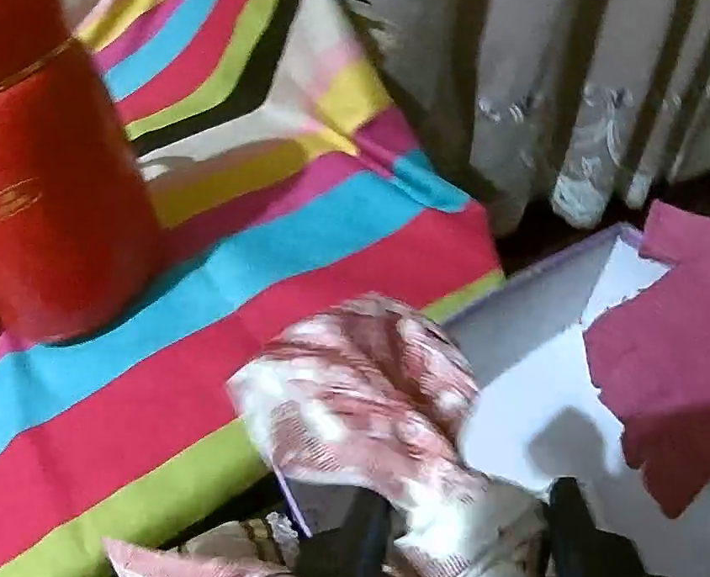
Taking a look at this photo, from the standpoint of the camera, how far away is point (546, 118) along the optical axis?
90.6 centimetres

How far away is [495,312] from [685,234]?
0.151 meters

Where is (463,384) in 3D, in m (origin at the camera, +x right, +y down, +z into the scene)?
(0.027, 0.024, 0.128)

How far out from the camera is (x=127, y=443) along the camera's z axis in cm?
25.7

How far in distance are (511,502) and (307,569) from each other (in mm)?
47

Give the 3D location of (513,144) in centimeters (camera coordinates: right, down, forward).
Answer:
(28.5, -27.6, 91.7)

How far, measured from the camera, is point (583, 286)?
1.240 feet

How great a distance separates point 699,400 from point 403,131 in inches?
12.75

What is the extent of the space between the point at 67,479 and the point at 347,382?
216mm

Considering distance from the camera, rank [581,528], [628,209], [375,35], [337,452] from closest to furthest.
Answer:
[581,528] < [337,452] < [375,35] < [628,209]

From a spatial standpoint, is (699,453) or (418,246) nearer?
(699,453)

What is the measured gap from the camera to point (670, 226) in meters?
0.183

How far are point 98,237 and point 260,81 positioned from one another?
0.273 metres

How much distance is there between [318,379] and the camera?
0.398 feet

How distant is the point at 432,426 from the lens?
11.5 cm

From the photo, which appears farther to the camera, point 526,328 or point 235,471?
point 526,328

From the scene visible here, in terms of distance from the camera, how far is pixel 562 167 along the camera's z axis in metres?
1.076

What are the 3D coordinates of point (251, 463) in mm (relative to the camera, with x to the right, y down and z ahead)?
(-56, 88, 255)

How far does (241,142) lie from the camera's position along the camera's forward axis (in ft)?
1.482

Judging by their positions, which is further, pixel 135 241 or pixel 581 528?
pixel 135 241

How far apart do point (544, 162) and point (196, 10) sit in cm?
78.2

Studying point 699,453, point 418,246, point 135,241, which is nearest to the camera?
point 699,453

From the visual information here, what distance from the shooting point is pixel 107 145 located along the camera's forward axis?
26.9cm
